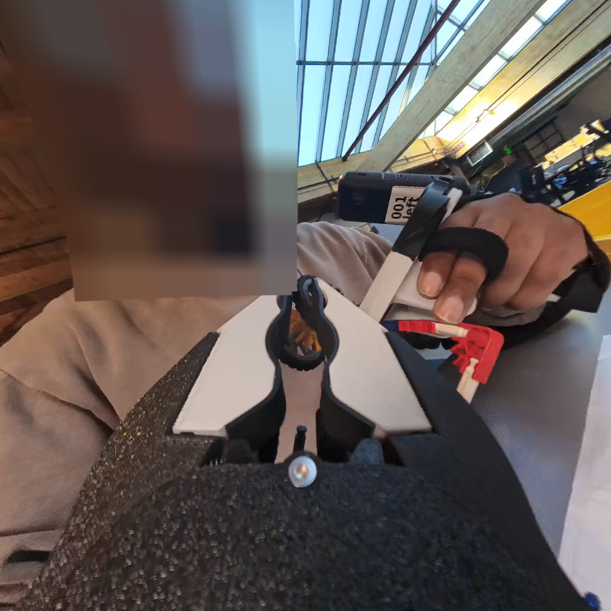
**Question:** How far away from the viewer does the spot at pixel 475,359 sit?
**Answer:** 108 mm

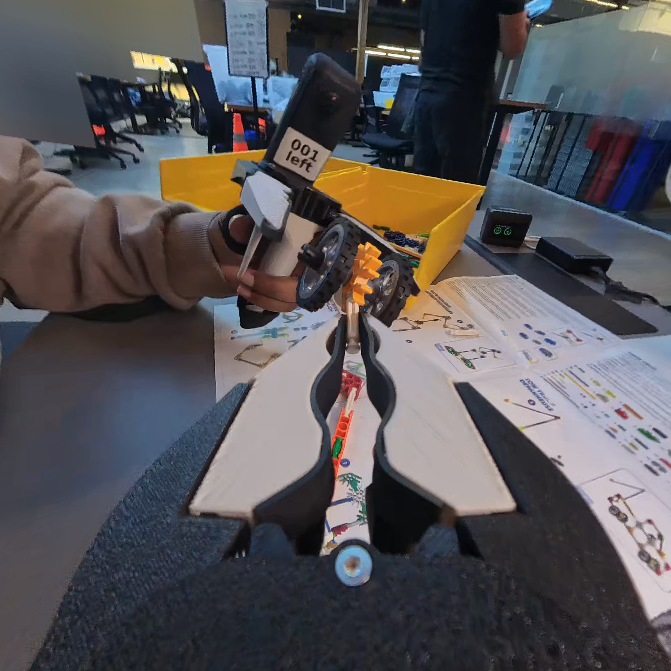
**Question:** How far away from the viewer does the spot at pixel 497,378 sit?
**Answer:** 304 mm

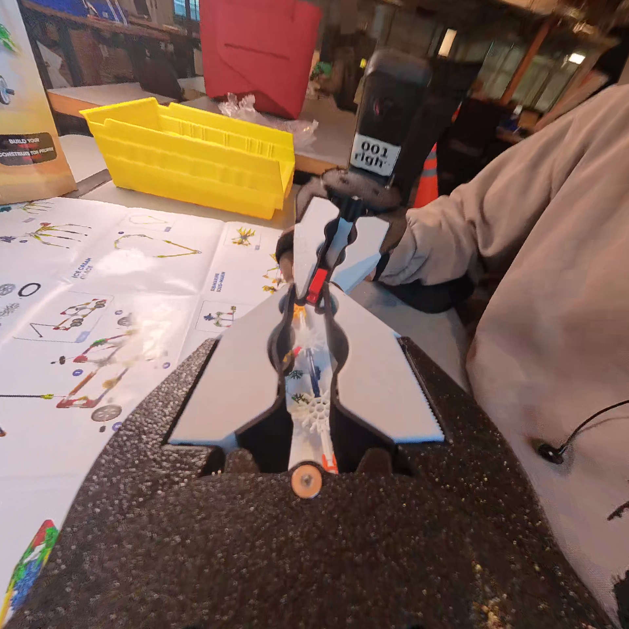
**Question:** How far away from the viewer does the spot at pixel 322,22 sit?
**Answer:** 3796 mm

